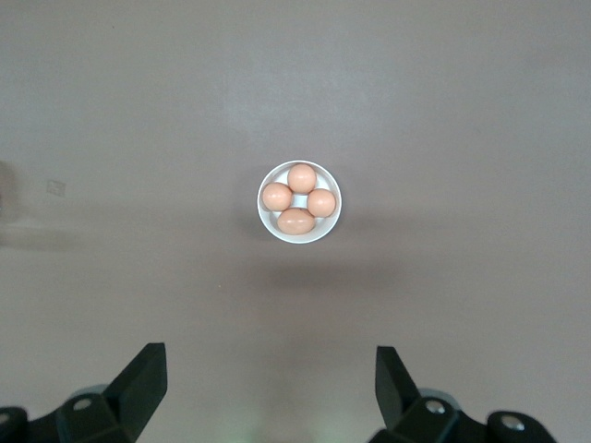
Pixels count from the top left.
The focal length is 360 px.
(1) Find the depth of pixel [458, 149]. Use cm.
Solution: 53 centimetres
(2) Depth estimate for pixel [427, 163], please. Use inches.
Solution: 21 inches
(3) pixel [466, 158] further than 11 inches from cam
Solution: yes
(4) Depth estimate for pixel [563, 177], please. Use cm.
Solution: 53 centimetres
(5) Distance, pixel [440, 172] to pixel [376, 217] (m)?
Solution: 0.12 metres
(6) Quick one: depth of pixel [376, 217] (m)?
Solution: 0.55 metres
